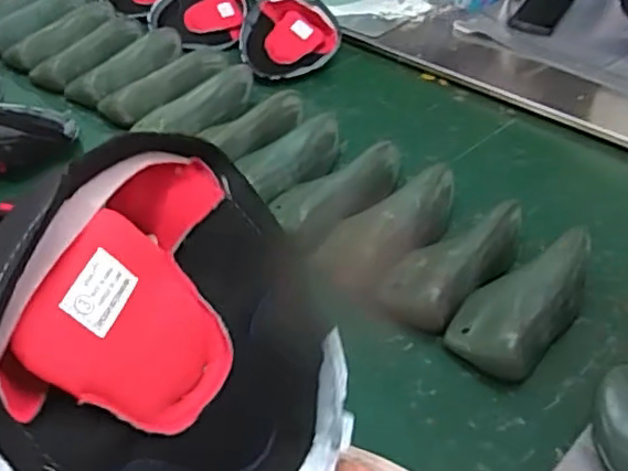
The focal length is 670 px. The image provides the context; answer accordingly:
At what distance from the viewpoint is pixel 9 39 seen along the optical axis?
47.84 inches

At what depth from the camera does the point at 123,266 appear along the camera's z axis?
29.9 centimetres

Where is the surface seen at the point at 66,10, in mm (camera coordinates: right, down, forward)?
(-480, -435, 1250)

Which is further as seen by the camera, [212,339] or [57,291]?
[212,339]

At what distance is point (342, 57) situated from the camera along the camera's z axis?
1286 mm

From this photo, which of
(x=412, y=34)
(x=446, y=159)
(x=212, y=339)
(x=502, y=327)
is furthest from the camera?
(x=412, y=34)

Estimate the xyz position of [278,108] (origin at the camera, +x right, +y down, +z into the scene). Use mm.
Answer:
(-57, -186, 996)

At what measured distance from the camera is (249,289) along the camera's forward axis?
0.349m

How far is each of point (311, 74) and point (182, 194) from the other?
924mm

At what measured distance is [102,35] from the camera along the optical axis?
3.860ft

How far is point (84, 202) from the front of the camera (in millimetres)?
294

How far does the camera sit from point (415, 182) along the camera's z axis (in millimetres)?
887

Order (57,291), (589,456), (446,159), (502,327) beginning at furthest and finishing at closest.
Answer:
(446,159) → (502,327) → (589,456) → (57,291)

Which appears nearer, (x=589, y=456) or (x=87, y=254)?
(x=87, y=254)

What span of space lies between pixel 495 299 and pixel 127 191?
503 millimetres

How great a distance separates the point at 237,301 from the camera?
346 mm

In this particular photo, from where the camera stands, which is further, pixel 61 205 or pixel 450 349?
pixel 450 349

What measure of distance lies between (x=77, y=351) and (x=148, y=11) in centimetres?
121.5

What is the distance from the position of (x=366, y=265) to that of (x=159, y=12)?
79.1 cm

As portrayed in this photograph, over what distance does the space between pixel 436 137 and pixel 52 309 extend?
0.876 metres

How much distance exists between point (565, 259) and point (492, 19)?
2.382 feet

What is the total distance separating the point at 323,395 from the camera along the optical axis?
348 mm

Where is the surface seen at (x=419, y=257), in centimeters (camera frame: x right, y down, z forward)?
(11.6, 2.6, 79.6)
